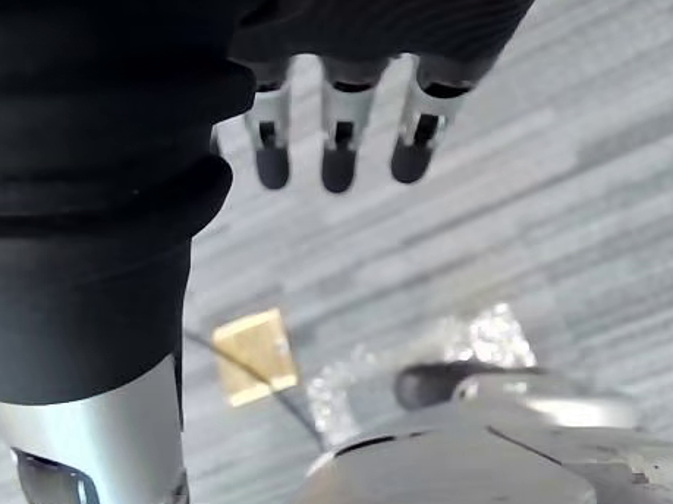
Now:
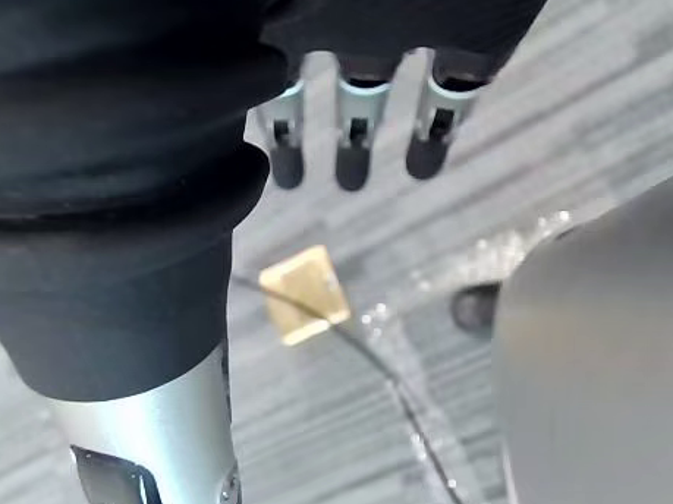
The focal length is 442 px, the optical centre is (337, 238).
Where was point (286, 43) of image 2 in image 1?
on the gripper
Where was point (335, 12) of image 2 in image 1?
on the gripper
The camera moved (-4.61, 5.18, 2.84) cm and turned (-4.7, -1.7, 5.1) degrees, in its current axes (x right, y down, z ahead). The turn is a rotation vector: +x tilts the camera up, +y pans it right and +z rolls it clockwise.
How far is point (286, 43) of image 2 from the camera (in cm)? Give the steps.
Same point in image 1: it moves with the camera, so can't triangulate
Depth by eye ≈ 7.6 cm
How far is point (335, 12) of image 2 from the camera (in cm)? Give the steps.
Same point in image 1: it moves with the camera, so can't triangulate
Depth by eye ≈ 6.9 cm
